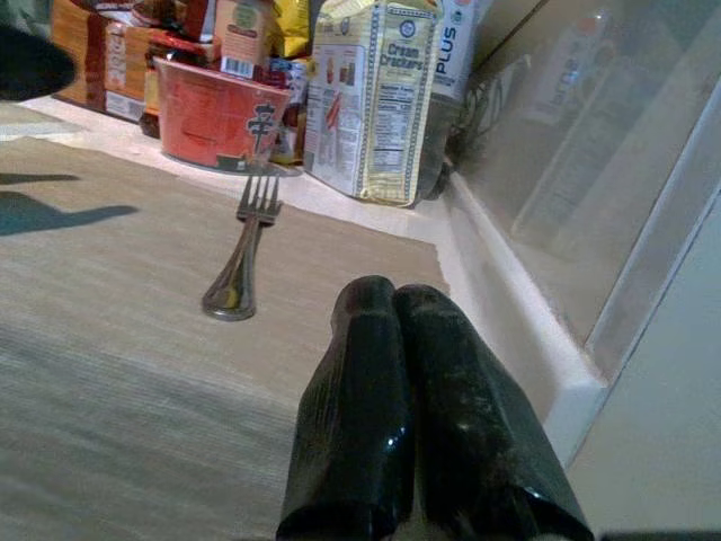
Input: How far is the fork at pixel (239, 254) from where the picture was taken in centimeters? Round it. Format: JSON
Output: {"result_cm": 23}
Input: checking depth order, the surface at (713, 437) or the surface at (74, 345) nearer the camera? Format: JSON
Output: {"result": "surface at (713, 437)"}
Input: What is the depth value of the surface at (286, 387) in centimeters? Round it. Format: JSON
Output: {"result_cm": 15}
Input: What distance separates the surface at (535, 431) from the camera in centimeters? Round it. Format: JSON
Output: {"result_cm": 6}
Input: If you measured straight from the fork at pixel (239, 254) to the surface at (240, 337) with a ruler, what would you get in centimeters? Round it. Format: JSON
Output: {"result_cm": 8}
